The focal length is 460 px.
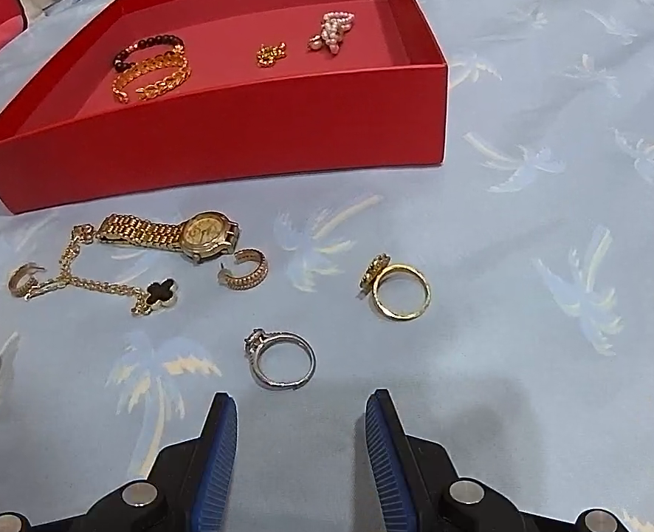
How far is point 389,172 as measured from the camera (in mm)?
199

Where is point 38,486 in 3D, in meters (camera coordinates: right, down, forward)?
(-0.100, 0.076, 0.122)

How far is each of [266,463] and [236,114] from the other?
0.133 meters

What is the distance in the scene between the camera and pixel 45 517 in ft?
0.378

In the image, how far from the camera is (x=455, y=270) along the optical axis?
161 mm

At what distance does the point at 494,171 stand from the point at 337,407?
12.6 cm

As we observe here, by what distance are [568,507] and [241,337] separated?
11.9 cm

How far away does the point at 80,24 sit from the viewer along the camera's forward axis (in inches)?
16.76

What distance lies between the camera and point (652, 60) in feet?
0.845

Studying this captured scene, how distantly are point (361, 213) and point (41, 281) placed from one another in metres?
0.149

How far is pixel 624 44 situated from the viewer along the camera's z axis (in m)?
0.267

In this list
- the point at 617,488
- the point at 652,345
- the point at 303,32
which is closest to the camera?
the point at 617,488

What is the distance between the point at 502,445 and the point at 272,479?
6.8cm

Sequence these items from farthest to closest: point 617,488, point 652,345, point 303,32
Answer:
point 303,32
point 652,345
point 617,488

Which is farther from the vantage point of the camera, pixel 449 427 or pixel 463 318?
pixel 463 318

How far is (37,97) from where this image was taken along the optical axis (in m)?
0.240

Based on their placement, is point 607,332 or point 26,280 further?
point 26,280

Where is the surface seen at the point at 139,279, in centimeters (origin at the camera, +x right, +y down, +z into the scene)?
(-7.7, 0.5, 17.7)

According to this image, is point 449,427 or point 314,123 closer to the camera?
point 449,427

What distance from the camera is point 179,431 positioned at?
0.134 metres

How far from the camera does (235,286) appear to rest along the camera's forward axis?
0.166 meters

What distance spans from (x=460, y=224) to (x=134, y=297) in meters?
0.133

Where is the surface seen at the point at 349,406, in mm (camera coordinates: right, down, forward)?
(7, 42, 134)
